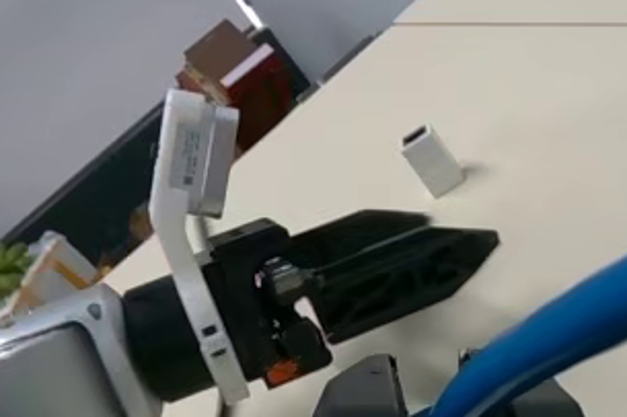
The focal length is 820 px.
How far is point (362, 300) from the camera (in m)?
0.301
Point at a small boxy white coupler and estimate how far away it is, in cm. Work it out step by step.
Position in the image: (430, 157)
Endpoints: (409, 132), (453, 189)
Size in pixels = √((453 − 409)² + (189 − 132)²) = 72 px
Physical size ≈ 3.8 cm
Depth = focal length × physical size ÷ size in pixels = 820 × 3.8 ÷ 72 = 43.3 cm
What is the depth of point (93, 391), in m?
0.289
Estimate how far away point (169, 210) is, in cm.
27.9
